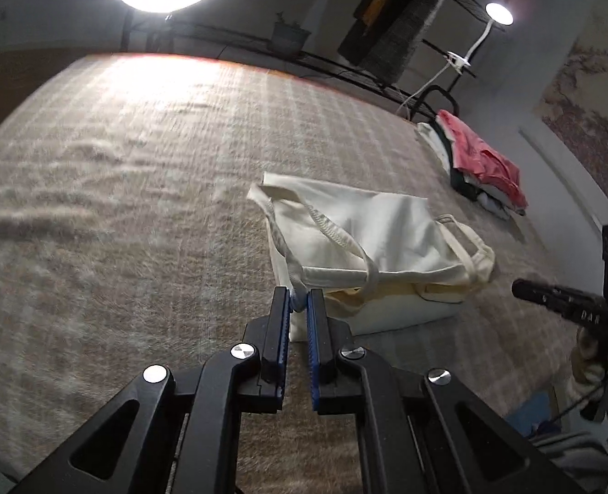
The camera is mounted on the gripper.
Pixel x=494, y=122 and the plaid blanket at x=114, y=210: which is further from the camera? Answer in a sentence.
In this photo, of pixel x=494, y=122 and the plaid blanket at x=114, y=210, the more distant one is pixel x=494, y=122.

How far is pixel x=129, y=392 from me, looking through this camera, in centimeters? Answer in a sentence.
Pixel x=129, y=392 appears at a camera distance of 6.3 cm.

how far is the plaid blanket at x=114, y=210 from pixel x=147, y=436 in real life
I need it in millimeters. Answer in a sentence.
A string stretched from pixel x=147, y=436 to the plaid blanket at x=114, y=210 would measure 213 mm.

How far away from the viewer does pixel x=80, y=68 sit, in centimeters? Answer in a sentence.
The estimated depth of pixel x=80, y=68 from the camera is 31.8 cm.

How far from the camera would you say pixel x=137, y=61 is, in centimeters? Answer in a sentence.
Relative to the camera, pixel x=137, y=61 sits at a depth of 37.6 cm.

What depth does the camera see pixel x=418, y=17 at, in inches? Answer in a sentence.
In camera coordinates, pixel x=418, y=17 has a depth of 25.8 in.

